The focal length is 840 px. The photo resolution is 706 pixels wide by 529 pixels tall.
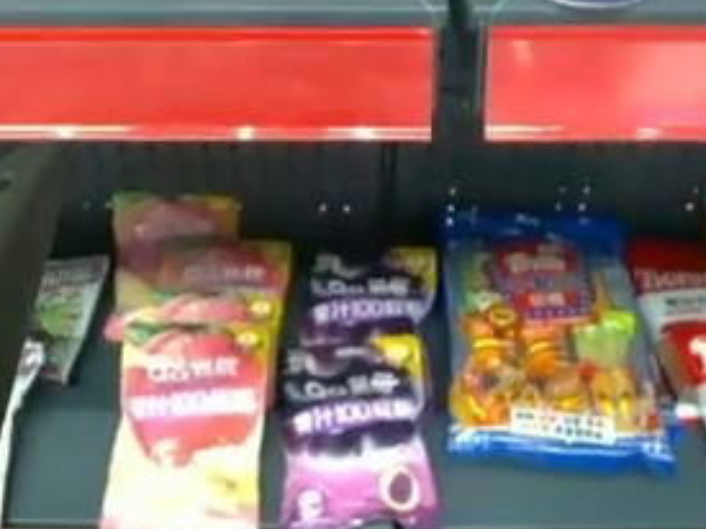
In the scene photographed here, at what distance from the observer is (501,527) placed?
0.59 metres

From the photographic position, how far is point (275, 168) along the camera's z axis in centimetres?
73.4

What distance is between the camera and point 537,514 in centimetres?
59.6

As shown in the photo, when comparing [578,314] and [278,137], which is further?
[578,314]

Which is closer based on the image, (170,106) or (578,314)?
(170,106)

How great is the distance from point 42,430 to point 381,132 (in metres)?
0.43

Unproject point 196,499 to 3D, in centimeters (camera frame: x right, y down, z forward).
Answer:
(-10.8, 16.0, 58.4)

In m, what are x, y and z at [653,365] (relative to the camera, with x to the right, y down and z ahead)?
(0.224, 0.076, 0.650)

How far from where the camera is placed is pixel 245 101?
0.30m

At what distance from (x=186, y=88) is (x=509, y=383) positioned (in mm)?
404

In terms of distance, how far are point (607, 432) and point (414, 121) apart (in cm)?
38.6

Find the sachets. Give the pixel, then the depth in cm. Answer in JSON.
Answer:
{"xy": [358, 381], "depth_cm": 64.8}

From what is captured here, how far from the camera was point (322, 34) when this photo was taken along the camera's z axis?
0.963 ft

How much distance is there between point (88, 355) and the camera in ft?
2.19

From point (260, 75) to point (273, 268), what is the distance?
0.42m

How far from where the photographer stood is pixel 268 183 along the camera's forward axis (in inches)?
29.20

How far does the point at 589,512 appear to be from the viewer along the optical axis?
59.9 cm

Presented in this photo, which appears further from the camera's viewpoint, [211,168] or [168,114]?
[211,168]
